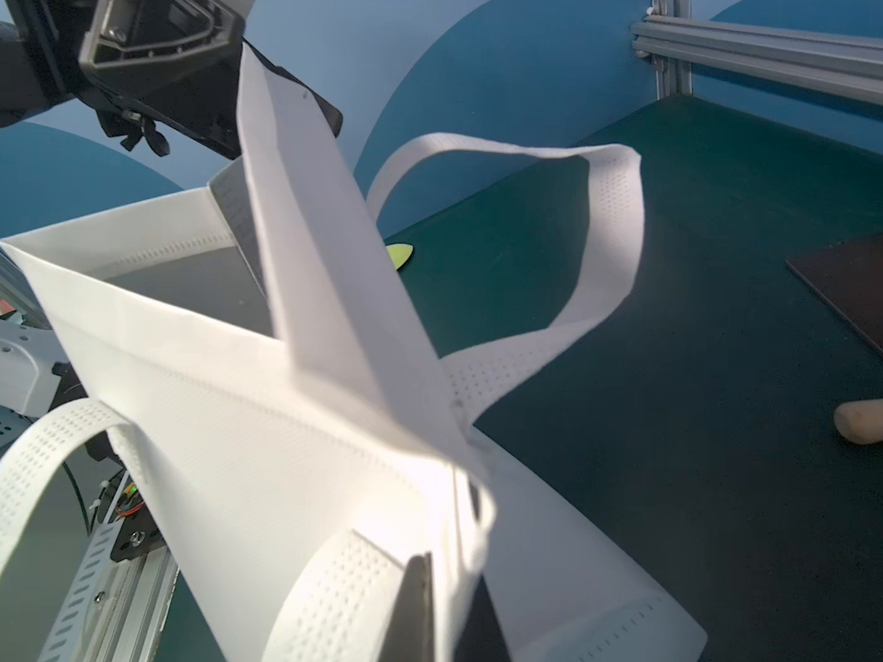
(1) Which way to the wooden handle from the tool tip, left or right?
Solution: right
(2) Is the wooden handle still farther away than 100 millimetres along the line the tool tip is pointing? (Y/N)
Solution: Y
